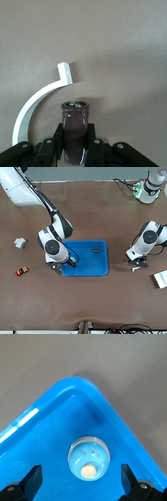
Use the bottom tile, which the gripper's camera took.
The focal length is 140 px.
- The light blue bell at (89, 457) is the target. How far do I shift sideways and vertically to align?
- right by 11 mm; up by 4 mm
- Would the light blue bell at (89, 457) remain out ahead of the end effector after it moves 40 mm forward? Write 1 for yes and 0 for no.
- 0
